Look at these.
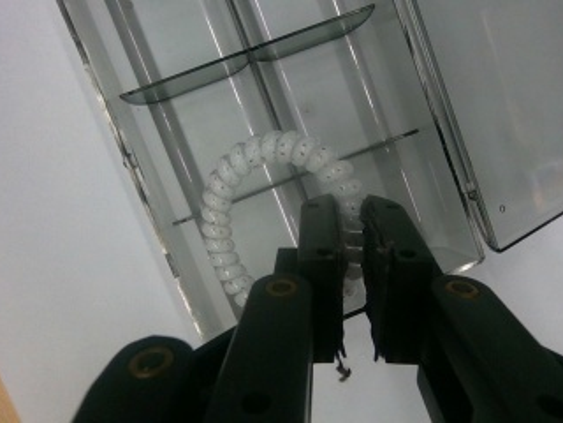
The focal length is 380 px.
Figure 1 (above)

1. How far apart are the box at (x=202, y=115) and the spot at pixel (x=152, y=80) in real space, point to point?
1 in.
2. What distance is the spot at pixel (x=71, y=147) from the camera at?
8 in.
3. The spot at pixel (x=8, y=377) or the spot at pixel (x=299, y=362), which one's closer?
The spot at pixel (x=299, y=362).
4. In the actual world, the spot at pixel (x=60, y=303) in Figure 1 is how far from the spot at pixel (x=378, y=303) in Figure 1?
7 in.
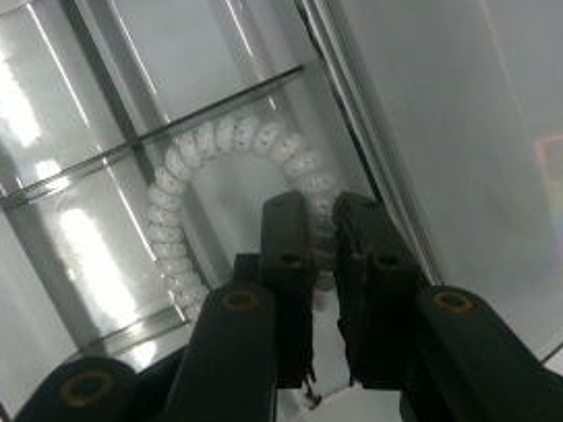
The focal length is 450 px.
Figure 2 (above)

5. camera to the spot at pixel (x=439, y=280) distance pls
7 in.
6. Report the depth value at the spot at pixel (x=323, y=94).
7 in.
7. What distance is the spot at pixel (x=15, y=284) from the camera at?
6 in.
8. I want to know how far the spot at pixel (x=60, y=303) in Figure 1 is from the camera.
8 in.
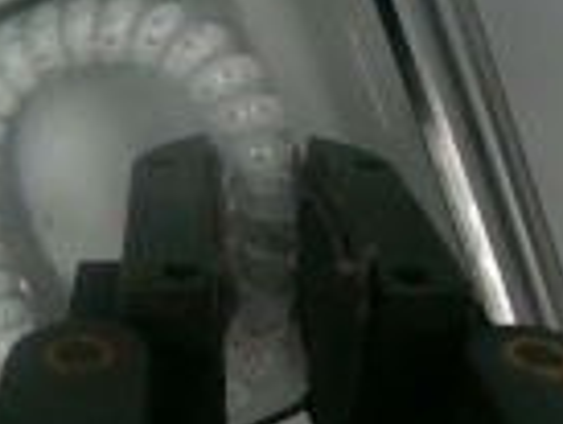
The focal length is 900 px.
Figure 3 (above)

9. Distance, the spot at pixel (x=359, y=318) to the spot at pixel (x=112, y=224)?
2 in.
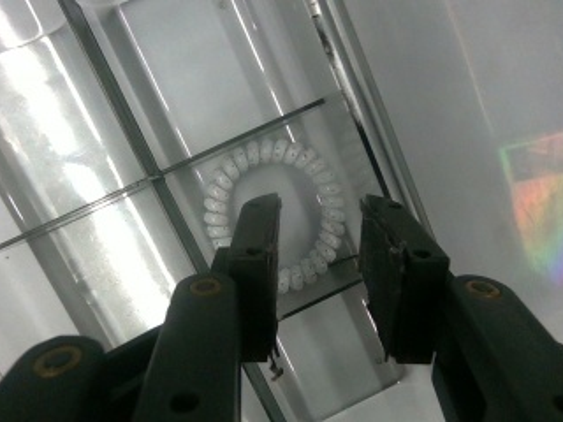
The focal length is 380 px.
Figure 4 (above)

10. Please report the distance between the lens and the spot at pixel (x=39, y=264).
6 in.
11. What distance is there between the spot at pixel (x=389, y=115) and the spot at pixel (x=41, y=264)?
6 in.
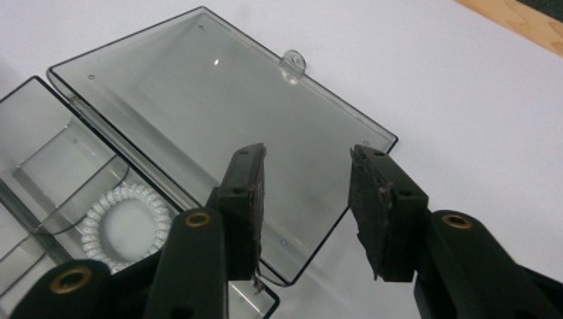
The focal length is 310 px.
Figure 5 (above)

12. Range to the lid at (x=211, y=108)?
8 in.
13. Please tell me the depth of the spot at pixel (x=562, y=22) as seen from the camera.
11 in.
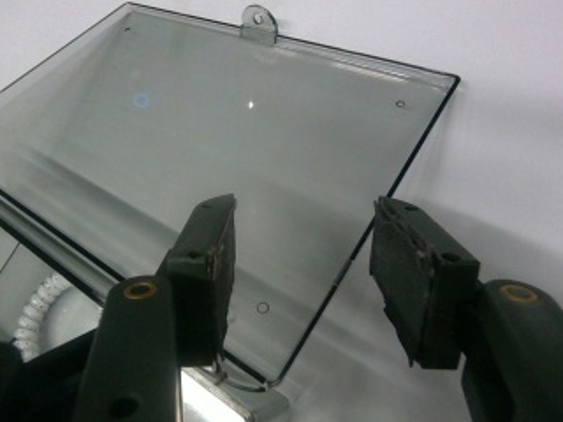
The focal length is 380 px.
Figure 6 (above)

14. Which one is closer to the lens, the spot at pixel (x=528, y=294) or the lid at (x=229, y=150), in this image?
The spot at pixel (x=528, y=294).
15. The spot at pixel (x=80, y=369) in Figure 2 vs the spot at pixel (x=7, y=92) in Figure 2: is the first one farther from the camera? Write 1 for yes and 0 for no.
0
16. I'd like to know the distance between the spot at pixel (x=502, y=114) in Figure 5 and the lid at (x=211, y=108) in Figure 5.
8 in.
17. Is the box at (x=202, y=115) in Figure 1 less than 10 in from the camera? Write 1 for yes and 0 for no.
1
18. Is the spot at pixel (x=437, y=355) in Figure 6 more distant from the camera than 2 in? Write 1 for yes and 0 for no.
1
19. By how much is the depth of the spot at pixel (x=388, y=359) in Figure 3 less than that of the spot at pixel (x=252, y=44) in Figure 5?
6 in.
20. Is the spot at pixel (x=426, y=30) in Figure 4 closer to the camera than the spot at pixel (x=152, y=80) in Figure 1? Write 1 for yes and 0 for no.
1
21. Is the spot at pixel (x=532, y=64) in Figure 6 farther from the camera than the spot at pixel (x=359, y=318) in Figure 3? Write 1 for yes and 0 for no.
1
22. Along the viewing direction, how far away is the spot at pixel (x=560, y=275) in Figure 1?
8 in.
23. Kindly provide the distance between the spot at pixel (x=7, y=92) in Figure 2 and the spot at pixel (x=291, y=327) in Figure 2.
5 in.
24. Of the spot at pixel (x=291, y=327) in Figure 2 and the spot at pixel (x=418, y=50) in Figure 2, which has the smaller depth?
The spot at pixel (x=291, y=327) in Figure 2.
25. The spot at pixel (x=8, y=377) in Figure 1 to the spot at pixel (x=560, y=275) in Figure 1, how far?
12 in.
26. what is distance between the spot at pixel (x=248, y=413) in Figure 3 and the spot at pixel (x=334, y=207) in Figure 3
2 in.
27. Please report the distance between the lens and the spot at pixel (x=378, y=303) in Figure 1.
3 in.
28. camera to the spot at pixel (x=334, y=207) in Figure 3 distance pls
4 in.
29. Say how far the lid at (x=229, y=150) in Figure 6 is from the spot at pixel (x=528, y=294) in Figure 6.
5 in.
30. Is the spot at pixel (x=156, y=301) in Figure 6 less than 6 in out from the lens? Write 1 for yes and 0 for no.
1
